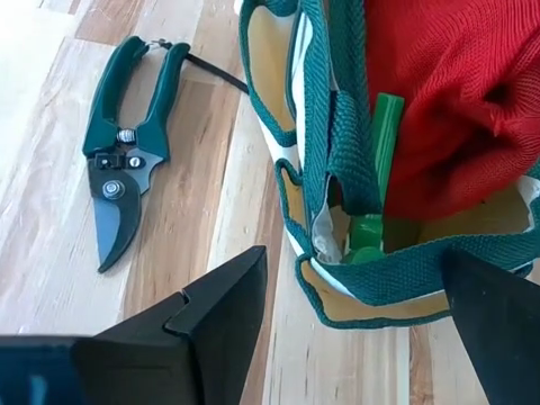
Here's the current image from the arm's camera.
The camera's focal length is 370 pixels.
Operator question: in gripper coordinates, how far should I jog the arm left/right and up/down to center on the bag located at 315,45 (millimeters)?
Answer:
12 left, 63 up
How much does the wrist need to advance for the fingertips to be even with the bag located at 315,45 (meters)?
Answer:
0.016
